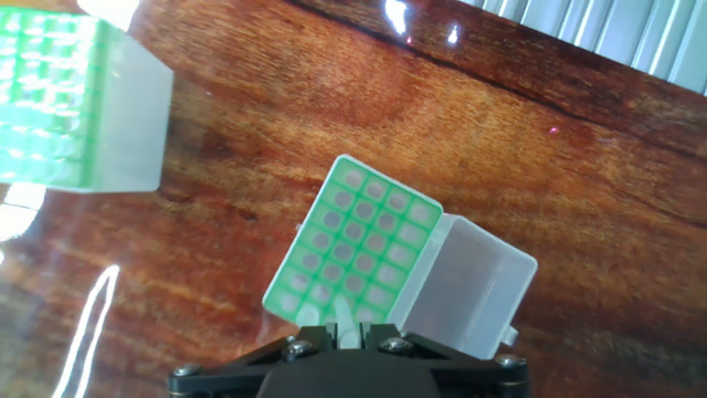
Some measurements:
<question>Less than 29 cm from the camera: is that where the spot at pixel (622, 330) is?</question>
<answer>No.</answer>
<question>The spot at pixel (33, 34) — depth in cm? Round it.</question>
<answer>35 cm.</answer>
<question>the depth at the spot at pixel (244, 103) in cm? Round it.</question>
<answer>49 cm.</answer>
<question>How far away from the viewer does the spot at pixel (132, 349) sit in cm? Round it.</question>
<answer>49 cm.</answer>
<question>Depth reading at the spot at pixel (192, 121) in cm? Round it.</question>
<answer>49 cm.</answer>
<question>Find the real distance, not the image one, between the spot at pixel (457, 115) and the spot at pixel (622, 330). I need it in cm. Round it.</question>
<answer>27 cm.</answer>
